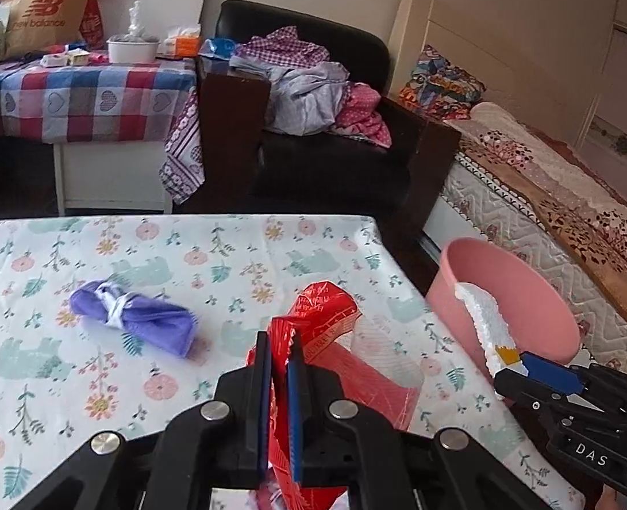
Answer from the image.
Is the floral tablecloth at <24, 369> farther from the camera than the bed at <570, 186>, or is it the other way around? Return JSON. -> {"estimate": "bed"}
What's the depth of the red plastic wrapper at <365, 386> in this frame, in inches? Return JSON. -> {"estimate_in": 5.9}
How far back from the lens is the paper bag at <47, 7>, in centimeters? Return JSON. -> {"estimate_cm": 70.7}
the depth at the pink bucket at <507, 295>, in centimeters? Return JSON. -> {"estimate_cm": 48.6}
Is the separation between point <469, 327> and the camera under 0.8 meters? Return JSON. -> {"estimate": true}
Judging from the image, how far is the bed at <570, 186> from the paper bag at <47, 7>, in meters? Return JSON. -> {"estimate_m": 1.971}
